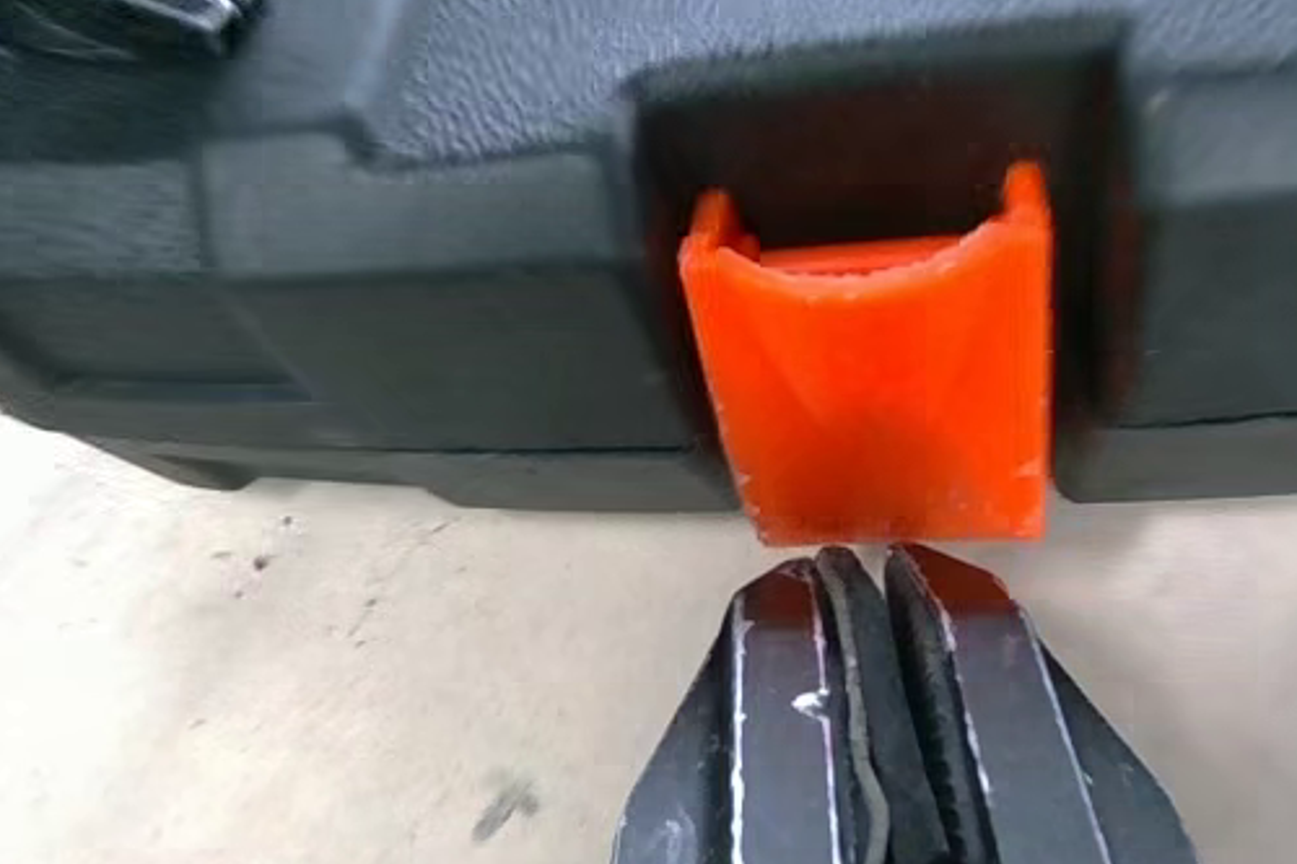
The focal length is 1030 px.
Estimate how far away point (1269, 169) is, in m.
0.061
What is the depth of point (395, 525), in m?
0.124
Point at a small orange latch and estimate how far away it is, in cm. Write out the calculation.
Location: (878, 372)
Endpoints: (703, 366), (1048, 349)
Span in pixels = √((1048 - 703)² + (366 - 349)²) = 345 px
Real span ≈ 2.5 cm
Depth = focal length × real span / span in pixels = 1030 × 2.5 / 345 = 7.5 cm
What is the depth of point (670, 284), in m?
0.075
